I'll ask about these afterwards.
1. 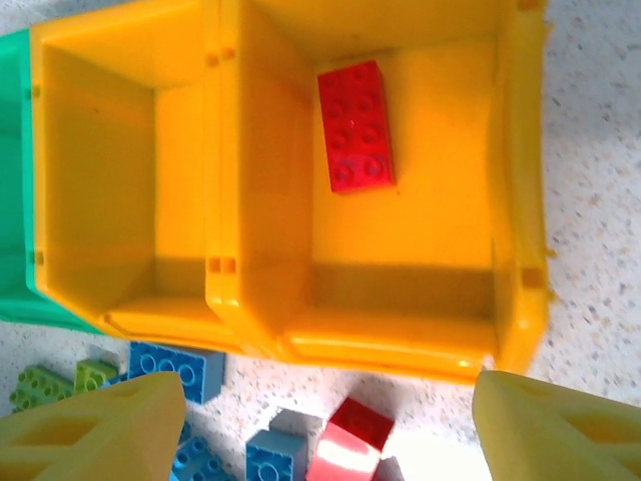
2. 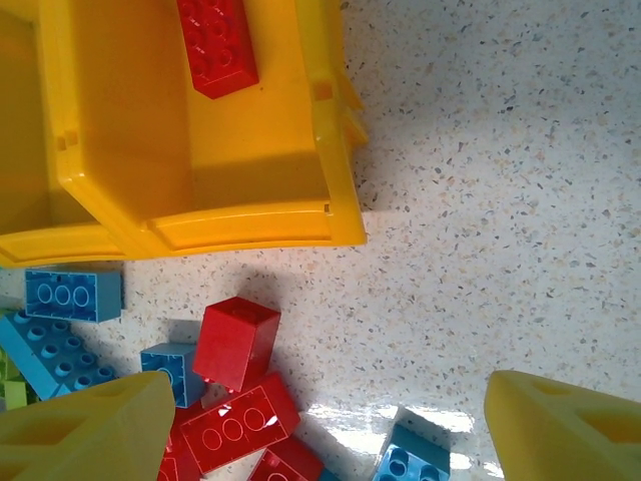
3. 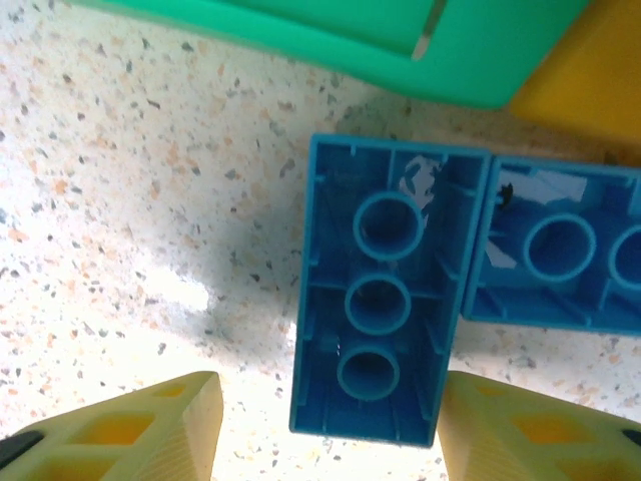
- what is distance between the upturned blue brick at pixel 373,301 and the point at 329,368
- 0.022 meters.
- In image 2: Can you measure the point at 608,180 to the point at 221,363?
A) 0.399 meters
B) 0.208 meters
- B) 0.208 meters
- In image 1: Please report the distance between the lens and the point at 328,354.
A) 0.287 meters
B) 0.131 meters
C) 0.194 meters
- C) 0.194 meters
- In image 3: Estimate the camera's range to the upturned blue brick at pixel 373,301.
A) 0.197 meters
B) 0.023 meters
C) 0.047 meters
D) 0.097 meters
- D) 0.097 meters
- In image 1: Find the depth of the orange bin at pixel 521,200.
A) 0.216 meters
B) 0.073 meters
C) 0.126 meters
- C) 0.126 meters
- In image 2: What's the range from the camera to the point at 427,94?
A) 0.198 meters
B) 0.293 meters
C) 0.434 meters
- A) 0.198 meters
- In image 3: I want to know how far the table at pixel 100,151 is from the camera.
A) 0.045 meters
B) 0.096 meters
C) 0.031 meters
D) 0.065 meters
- B) 0.096 meters
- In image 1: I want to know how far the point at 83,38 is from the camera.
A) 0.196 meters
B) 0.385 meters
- A) 0.196 meters
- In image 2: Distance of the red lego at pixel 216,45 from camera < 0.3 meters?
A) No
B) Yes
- B) Yes
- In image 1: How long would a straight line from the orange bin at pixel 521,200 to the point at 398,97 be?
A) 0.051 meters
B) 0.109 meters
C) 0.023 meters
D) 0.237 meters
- B) 0.109 meters
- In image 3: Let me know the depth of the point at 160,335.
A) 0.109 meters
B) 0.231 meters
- A) 0.109 meters
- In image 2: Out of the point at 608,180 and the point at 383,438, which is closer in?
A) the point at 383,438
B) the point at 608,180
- B) the point at 608,180
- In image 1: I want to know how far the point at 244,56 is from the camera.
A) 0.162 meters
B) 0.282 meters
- A) 0.162 meters
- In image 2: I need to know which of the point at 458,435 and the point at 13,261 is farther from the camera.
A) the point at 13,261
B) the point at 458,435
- A) the point at 13,261
